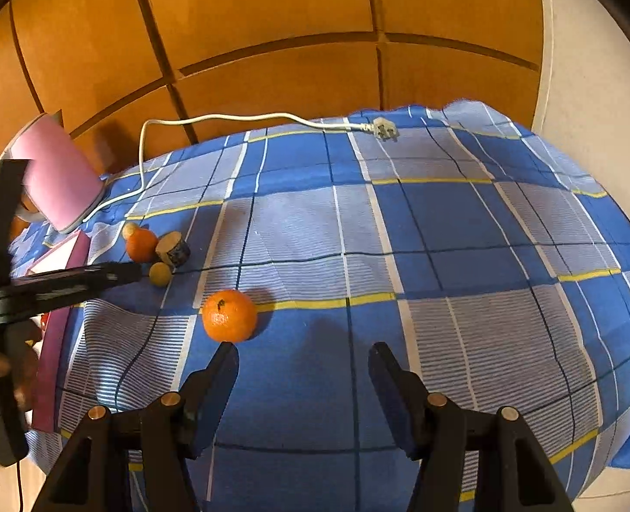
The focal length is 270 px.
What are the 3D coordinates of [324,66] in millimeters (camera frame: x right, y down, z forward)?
(21, -334, 382)

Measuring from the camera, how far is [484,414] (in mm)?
65

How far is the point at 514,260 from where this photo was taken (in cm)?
20.4

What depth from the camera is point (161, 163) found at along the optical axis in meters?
0.435

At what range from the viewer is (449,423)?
0.059 m

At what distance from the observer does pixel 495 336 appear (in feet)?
0.526

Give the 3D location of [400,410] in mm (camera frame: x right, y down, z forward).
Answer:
(28, 49, 73)

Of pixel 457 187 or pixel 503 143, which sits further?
pixel 503 143

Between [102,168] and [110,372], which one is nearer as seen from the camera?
[110,372]

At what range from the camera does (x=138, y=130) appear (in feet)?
1.411

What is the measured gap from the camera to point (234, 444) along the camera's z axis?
133 mm

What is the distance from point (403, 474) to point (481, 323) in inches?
4.81

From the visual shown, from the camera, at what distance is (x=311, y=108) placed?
443mm

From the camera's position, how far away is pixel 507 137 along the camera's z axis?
36.3cm

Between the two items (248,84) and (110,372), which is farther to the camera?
(248,84)

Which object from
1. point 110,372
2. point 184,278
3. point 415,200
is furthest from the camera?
point 415,200

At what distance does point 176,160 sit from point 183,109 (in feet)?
0.373

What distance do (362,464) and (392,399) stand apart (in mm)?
80

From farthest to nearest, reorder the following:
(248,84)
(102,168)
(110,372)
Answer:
1. (102,168)
2. (248,84)
3. (110,372)

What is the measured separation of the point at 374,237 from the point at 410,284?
0.194 ft

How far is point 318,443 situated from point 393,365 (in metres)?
0.086

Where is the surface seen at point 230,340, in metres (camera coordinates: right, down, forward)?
(-0.059, 0.058, 0.173)

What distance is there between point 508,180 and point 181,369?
429 millimetres
